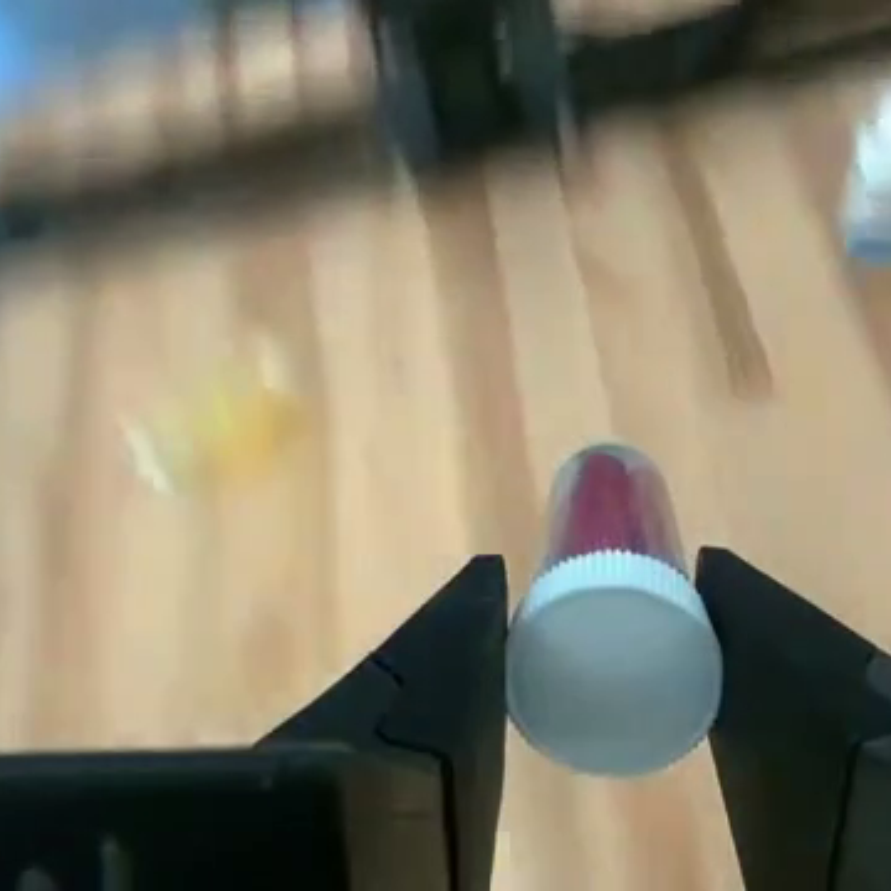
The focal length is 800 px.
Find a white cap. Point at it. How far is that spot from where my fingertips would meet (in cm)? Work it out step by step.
Where the fingertips would meet: pixel (592, 593), depth ≈ 11.0 cm
White cap: pixel (612, 652), depth ≈ 8.8 cm
Ahead = object depth − fingertip depth = 8.8 − 11.0 = -2.2 cm
Right of the fingertips ≈ 0.0 cm
Down from the fingertips ≈ 0.3 cm
Straight-line distance = √(ahead² + right² + down²) = √((-2.2)² + 0.0² + 0.3²) = 2.2 cm
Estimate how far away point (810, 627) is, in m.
0.08
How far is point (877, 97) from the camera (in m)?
0.49
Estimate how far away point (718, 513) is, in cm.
39.3
